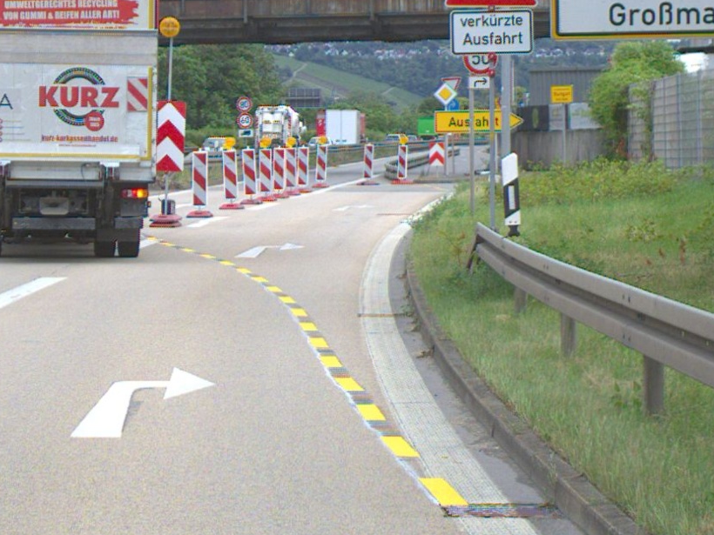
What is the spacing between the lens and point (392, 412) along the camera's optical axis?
58.5 ft

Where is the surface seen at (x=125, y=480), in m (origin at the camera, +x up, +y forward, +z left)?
(-1.01, 14.14, 1.10)

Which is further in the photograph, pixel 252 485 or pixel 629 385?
pixel 629 385

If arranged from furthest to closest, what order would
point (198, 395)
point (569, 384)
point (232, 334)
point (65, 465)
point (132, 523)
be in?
point (232, 334) → point (198, 395) → point (569, 384) → point (65, 465) → point (132, 523)

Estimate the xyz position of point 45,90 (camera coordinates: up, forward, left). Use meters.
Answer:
(2.16, 36.38, 3.81)

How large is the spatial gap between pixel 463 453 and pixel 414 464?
0.64 meters

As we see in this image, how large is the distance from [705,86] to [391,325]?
41278 millimetres

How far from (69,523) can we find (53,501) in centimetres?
72

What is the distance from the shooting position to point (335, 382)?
2006 cm

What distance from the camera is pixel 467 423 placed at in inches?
679

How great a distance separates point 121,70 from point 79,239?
2646 mm

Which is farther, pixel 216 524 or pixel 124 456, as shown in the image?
pixel 124 456

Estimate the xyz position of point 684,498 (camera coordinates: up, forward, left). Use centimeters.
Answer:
(-91, 1195, -130)

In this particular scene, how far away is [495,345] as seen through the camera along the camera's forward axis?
2015 cm

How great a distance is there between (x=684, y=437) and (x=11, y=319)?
12.7 meters

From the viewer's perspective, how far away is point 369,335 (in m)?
24.7

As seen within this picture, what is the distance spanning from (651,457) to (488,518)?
82cm

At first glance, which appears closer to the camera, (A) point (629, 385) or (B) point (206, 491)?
(B) point (206, 491)

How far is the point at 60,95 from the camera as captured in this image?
36.3 metres

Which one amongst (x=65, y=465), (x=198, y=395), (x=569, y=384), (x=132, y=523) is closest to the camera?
(x=132, y=523)

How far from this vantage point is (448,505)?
13.3 meters

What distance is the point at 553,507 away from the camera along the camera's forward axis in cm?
1335

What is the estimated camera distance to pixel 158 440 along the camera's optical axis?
1608 cm
